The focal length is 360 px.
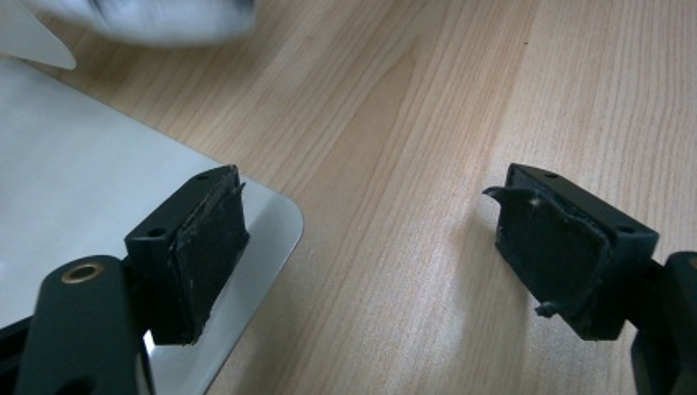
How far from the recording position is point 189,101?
0.123 m

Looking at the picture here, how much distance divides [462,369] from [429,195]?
4.8 centimetres

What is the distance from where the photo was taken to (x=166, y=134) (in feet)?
0.384

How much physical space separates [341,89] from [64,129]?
0.305ft

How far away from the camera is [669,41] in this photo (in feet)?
0.452

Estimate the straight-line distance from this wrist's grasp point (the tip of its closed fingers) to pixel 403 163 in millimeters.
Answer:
19

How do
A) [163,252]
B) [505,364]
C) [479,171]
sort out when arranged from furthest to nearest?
[479,171] > [505,364] > [163,252]

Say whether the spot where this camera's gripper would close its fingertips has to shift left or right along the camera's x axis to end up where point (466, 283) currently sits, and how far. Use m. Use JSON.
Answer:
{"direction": "right", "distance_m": 0.022}

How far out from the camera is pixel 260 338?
0.300 ft

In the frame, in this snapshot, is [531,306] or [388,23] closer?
[531,306]

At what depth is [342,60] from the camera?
132 mm

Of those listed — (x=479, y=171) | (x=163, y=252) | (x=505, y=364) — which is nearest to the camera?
(x=163, y=252)

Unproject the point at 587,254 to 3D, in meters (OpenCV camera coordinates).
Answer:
(0.045, 0.011, 0.066)

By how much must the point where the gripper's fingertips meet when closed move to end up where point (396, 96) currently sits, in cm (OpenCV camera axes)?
(0.7, -4.2, 1.3)

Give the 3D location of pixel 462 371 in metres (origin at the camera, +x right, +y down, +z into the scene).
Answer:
(0.029, 0.044, 0.089)

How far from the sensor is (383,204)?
4.24 inches

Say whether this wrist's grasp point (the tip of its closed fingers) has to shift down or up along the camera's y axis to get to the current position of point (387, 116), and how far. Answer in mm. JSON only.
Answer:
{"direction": "up", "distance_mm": 34}

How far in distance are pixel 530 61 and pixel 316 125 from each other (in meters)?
0.084

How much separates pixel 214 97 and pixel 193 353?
82mm

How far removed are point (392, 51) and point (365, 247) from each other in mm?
77

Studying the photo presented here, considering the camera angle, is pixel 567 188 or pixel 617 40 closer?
pixel 567 188

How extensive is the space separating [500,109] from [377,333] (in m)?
0.086

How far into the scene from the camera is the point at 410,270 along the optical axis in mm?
99

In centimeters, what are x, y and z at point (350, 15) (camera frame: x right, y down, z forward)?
(0.2, -7.2, 14.2)

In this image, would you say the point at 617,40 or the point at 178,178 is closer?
the point at 178,178

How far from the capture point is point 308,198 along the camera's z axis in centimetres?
10.8

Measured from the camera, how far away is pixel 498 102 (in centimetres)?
12.4
